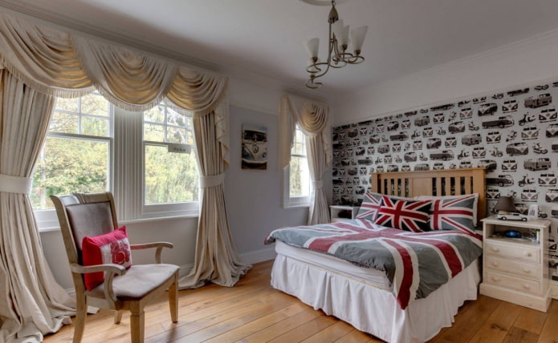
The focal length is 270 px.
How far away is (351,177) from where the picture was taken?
4.41 m

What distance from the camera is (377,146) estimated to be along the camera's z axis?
4.07m

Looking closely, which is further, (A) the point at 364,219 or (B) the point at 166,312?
(A) the point at 364,219

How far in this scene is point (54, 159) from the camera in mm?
2352

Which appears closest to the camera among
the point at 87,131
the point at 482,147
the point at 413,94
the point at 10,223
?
the point at 10,223

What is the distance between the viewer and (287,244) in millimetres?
2727

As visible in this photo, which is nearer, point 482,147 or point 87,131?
point 87,131

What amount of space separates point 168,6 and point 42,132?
1457 mm

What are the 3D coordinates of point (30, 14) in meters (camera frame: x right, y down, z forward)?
(-2.04, -1.30, 2.20)

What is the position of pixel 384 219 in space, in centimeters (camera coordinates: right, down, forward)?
(122, 55, 308)

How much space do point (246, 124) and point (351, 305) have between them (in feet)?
7.98

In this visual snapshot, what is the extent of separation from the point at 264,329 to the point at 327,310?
0.55m

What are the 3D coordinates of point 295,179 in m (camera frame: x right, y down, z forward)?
(0.27, 0.13, 4.22)

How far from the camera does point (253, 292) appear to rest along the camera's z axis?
2740 mm

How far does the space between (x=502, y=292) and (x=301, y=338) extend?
79.4 inches

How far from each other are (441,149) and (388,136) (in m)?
0.74

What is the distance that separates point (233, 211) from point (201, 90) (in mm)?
1517

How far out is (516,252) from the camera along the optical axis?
2.44 metres

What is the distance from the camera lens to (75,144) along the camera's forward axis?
2443 millimetres

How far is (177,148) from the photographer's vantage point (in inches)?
118

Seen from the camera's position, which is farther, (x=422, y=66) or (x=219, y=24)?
(x=422, y=66)

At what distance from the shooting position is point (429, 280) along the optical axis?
186cm

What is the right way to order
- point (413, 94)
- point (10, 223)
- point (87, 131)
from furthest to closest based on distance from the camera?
point (413, 94)
point (87, 131)
point (10, 223)
